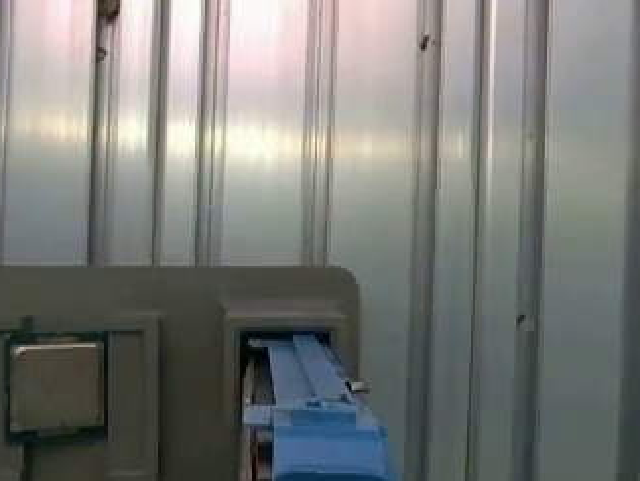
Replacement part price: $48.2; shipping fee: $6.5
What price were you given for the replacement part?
$48.2

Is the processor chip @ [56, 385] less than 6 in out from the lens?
Nope.

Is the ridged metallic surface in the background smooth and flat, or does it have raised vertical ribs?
Raised vertical ribs

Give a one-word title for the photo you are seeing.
Hardware

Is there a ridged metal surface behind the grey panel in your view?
Yes, a ridged, shiny metal surface is behind it.

